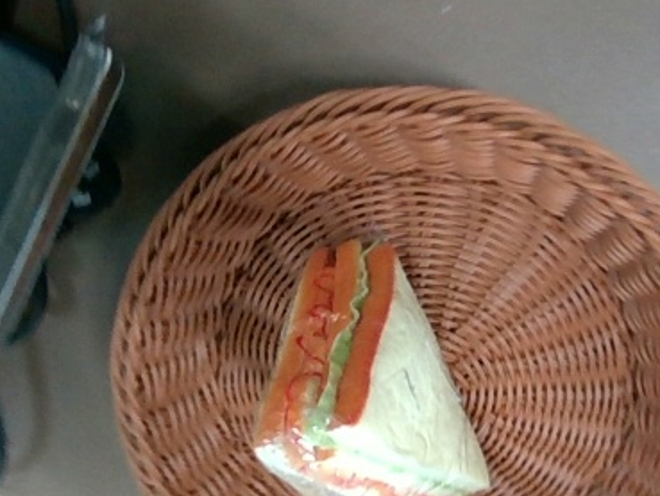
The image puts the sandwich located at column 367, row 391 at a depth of 252 mm.
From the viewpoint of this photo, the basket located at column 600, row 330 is 328 mm away.
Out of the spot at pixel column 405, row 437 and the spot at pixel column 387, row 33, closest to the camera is the spot at pixel column 405, row 437.
